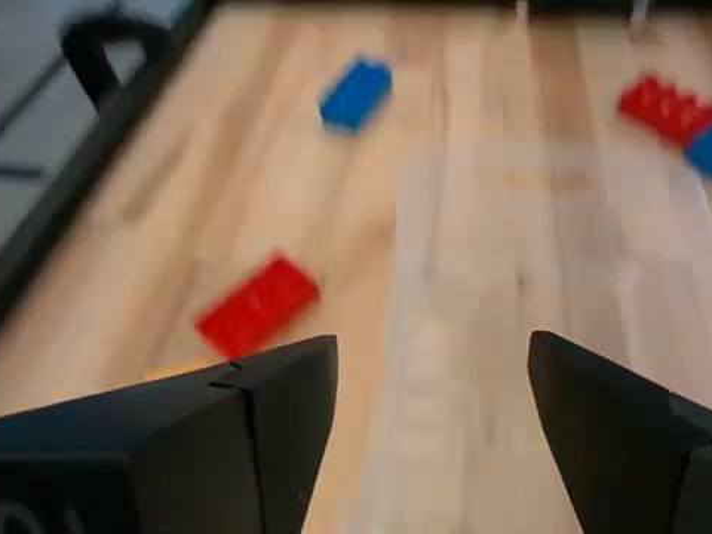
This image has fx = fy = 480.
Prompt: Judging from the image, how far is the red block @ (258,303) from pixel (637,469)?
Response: About 223 millimetres, straight-line.

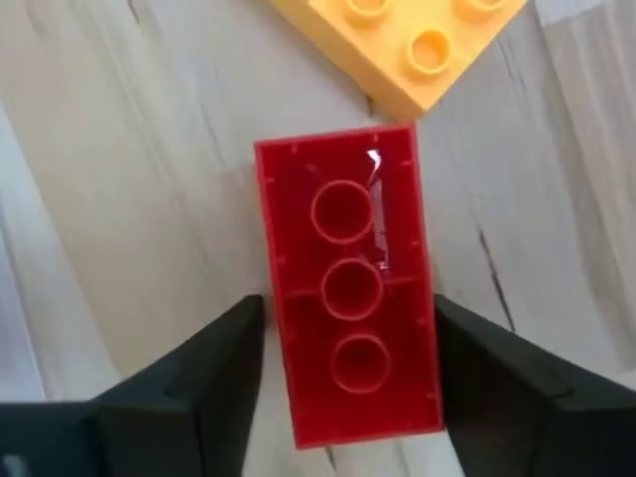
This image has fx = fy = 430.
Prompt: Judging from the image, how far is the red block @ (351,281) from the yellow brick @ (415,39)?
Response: About 52 millimetres, straight-line.

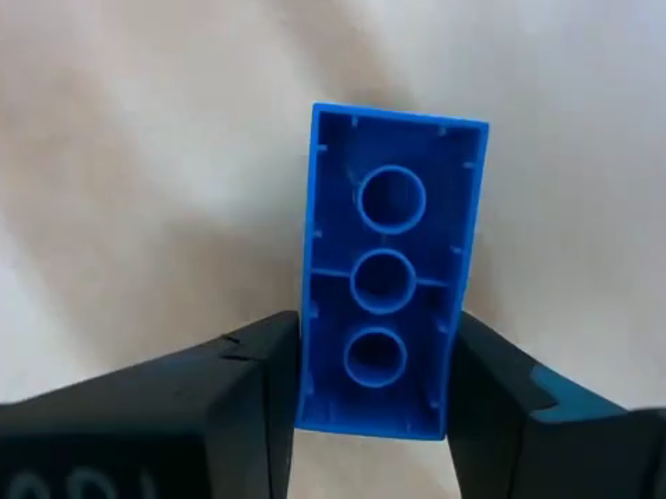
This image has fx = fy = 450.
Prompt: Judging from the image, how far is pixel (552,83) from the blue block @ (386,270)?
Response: About 57 millimetres, straight-line.

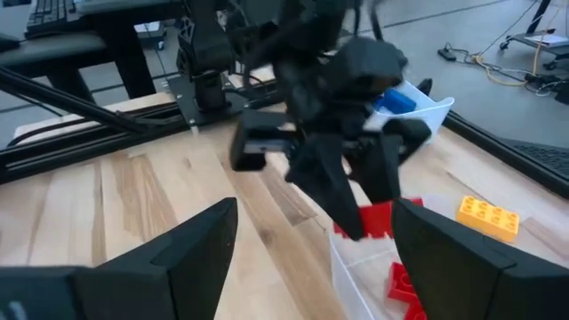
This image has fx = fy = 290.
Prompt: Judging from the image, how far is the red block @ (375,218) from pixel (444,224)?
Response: About 120 millimetres, straight-line.

